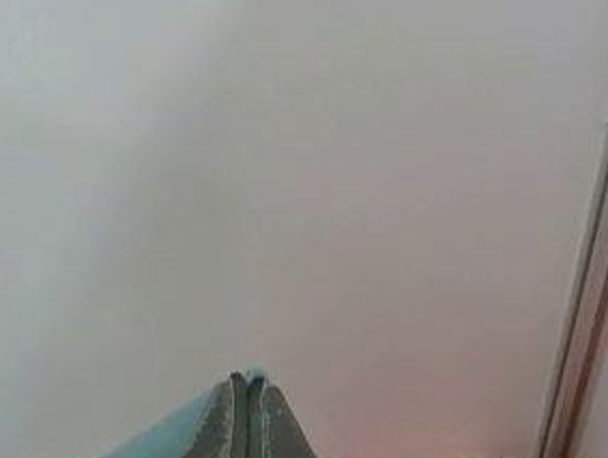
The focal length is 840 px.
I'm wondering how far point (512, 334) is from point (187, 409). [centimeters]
29 centimeters
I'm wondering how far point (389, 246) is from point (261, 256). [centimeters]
10 centimeters
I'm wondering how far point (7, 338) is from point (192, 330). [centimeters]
15 centimeters
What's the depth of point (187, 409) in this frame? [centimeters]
73 centimeters
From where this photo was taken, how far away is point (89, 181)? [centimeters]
61 centimeters
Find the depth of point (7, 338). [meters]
0.68 meters
